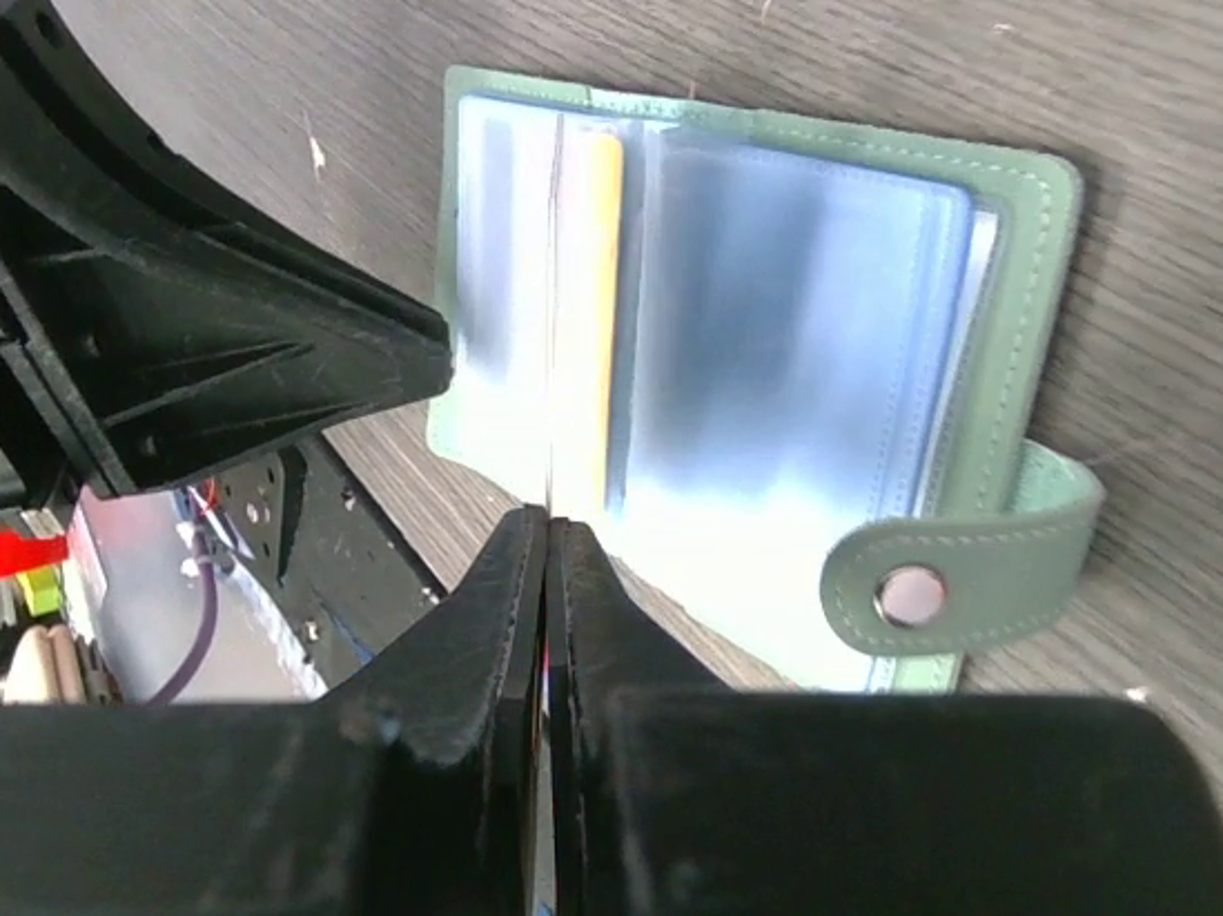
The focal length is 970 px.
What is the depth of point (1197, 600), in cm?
13.3
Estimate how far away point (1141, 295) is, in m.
0.13
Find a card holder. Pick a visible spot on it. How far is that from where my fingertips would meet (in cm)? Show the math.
Where the fingertips would meet: pixel (542, 534), depth: about 14.9 cm
Card holder: pixel (954, 304), depth: about 14.2 cm
Forward = object depth - fingertip depth = 14.2 - 14.9 = -0.7 cm
Right of the fingertips: about 6.1 cm
Down from the fingertips: about -3.5 cm
Total distance = sqrt(forward^2 + right^2 + down^2) = sqrt((-0.7)^2 + 6.1^2 + (-3.5)^2) = 7.1 cm
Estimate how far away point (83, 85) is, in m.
0.20
